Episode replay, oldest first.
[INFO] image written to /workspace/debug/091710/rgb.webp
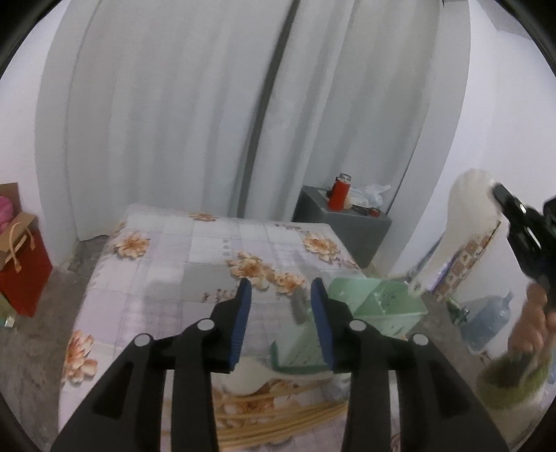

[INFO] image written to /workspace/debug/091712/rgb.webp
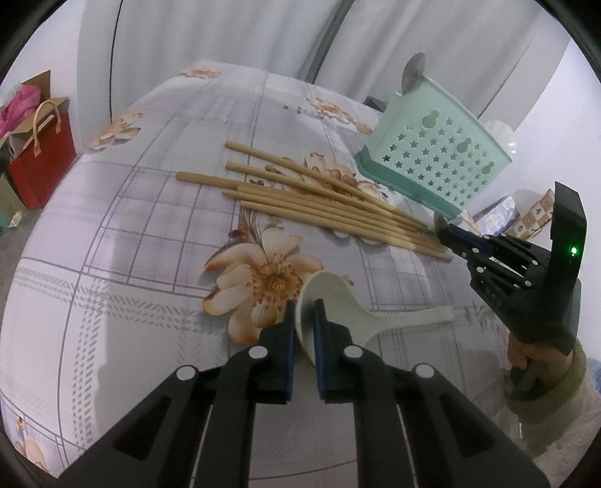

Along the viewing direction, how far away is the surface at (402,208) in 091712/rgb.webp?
251 mm
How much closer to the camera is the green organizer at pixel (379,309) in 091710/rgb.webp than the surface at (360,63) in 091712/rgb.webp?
494 mm
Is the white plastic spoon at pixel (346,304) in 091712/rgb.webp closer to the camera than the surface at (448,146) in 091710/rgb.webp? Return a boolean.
true
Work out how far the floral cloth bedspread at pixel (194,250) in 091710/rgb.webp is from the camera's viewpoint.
435 mm
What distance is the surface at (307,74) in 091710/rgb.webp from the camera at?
755 mm
